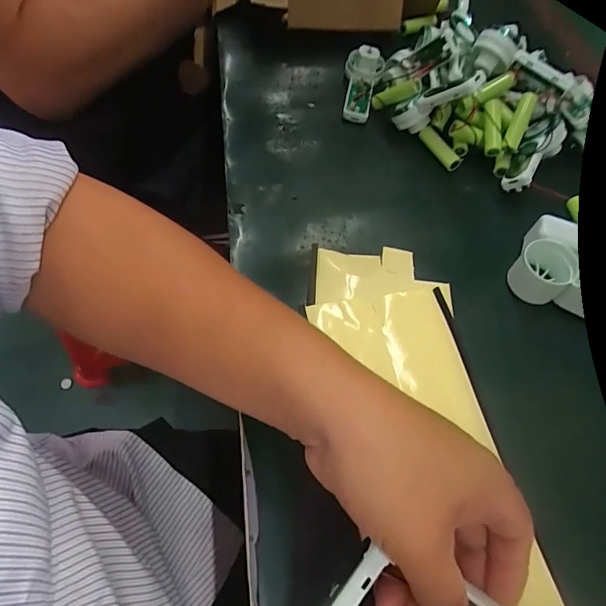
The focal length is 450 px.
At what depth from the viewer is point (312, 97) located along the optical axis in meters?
0.454

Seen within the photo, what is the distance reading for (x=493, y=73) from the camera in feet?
1.352

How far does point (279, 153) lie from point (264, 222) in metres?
0.078

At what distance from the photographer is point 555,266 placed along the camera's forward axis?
0.360m

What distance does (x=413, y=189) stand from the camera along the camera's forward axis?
409 millimetres

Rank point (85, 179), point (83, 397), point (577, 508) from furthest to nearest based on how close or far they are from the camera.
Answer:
point (83, 397)
point (577, 508)
point (85, 179)

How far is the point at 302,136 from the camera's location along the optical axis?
0.422 m

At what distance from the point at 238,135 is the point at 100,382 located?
0.786 metres

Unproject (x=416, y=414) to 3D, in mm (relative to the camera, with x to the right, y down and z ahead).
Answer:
(51, 50, 200)

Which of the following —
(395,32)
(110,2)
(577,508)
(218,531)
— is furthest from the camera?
(395,32)

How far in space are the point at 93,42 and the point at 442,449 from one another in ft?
1.312

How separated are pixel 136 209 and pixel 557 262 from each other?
0.315m

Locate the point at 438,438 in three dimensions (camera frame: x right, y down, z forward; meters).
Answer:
(0.059, 0.060, 0.197)

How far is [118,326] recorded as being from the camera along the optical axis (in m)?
0.242

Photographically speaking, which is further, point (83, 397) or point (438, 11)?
point (83, 397)

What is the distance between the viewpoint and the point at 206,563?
369 mm

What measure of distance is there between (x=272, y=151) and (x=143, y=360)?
0.806 ft

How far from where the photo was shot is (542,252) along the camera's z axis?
0.350m

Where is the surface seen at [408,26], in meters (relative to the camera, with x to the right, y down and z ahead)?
(0.123, -0.323, 0.524)

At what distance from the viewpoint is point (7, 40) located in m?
0.345

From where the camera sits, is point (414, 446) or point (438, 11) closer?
point (414, 446)

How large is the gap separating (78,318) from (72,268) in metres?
0.029

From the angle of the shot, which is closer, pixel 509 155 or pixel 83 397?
pixel 509 155
